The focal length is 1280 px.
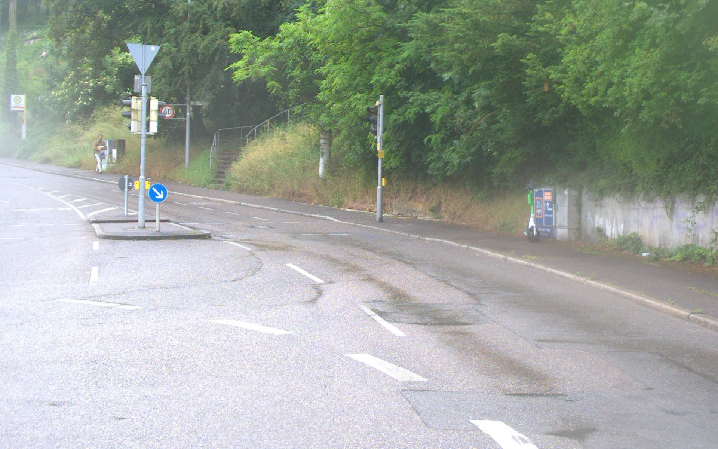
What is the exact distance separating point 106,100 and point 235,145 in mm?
16922

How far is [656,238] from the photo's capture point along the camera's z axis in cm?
2341

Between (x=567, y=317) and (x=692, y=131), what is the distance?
24.5 ft

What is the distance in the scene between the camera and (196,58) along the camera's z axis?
51.1 metres

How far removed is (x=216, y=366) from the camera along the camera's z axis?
10.8 meters

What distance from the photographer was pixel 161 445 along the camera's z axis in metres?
7.67

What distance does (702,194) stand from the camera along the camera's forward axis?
21.2 metres

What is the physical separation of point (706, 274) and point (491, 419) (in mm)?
11441

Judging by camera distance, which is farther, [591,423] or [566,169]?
[566,169]

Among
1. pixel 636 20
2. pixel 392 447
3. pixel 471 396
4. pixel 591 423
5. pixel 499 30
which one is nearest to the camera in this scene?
pixel 392 447

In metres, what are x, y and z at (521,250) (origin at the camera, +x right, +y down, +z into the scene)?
(3.15, 0.57, 24.56)

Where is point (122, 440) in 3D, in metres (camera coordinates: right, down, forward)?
(-1.45, 1.35, 7.91)

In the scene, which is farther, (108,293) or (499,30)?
(499,30)

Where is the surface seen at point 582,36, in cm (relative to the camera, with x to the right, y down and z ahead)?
(391, -316, 2223)

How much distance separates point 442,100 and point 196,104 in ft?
81.7

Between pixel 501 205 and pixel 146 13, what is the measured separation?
2673 cm

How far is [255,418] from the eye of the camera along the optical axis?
8.59 metres

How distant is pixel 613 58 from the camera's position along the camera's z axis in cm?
2060

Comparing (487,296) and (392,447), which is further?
(487,296)

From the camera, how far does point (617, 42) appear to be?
2028 cm

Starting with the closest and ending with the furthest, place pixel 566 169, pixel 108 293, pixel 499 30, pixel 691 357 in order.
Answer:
pixel 691 357, pixel 108 293, pixel 499 30, pixel 566 169

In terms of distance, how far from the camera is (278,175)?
44.3 m

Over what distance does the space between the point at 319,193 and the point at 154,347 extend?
29.8 metres
